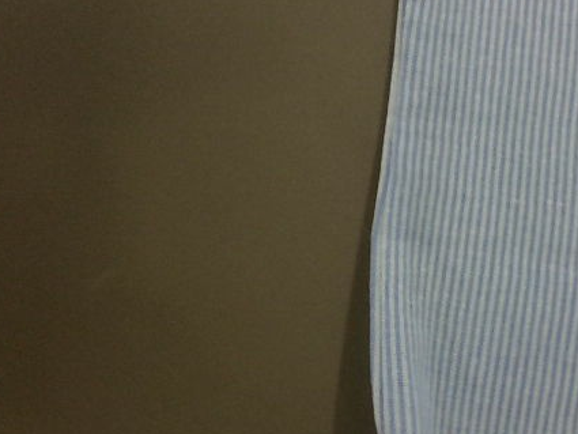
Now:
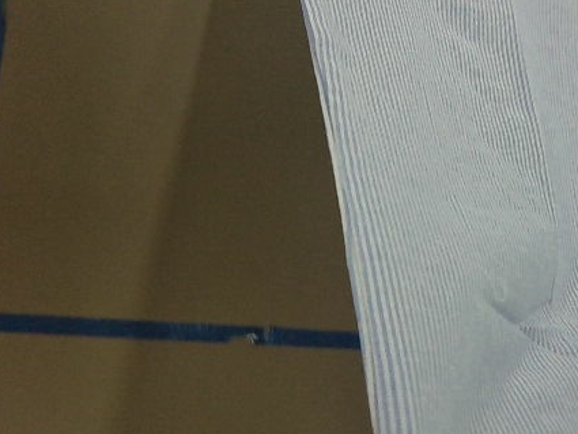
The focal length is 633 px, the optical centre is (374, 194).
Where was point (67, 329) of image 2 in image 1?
out of view
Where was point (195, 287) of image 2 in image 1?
out of view
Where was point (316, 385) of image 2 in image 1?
out of view
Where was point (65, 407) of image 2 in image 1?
out of view
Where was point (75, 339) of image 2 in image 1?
out of view
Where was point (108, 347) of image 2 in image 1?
out of view
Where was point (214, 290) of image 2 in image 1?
out of view
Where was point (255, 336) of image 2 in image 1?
out of view
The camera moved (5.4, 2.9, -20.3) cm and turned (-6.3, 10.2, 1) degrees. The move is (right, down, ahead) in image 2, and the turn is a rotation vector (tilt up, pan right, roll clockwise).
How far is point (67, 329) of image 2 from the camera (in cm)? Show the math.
In image 1: out of view, so can't triangulate
Depth by eye ≈ 33.2 cm
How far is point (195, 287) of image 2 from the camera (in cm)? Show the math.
In image 1: out of view, so can't triangulate
Depth by eye ≈ 36.2 cm
